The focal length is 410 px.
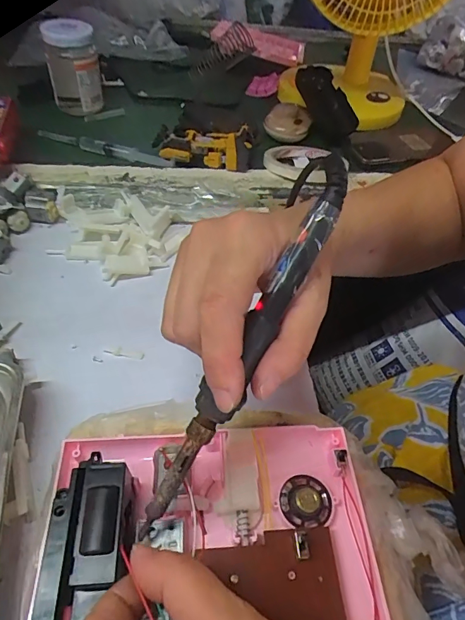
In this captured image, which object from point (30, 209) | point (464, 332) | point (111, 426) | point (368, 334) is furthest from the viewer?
point (368, 334)

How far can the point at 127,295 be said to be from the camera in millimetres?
359

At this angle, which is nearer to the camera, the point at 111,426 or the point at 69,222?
the point at 111,426

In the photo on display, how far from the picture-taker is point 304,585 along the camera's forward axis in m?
0.200

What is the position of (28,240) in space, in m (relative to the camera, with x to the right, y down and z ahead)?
(-0.195, -0.067, 0.397)

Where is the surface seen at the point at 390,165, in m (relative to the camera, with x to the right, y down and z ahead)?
(0.200, -0.183, 0.524)

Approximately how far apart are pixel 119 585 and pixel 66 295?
240 millimetres

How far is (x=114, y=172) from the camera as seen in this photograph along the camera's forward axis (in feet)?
1.481

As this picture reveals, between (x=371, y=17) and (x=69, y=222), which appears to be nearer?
(x=69, y=222)

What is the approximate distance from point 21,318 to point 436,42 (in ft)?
2.907

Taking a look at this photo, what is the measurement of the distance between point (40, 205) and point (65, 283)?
0.322 feet

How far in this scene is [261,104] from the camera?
0.644 m

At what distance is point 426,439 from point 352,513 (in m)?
0.137

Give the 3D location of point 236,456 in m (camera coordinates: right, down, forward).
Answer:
(0.002, 0.086, 0.244)

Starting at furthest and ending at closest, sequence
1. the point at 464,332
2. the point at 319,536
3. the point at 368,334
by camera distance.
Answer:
the point at 368,334 → the point at 464,332 → the point at 319,536

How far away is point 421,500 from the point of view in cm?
29.8

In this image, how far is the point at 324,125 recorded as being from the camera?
0.555 m

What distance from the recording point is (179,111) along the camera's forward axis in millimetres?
612

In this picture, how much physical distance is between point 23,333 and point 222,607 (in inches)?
9.95

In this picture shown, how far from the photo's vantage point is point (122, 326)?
33.4cm

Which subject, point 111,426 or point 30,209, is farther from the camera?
point 30,209

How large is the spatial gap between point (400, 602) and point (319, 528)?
1.87 inches

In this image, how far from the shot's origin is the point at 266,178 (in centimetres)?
47.1
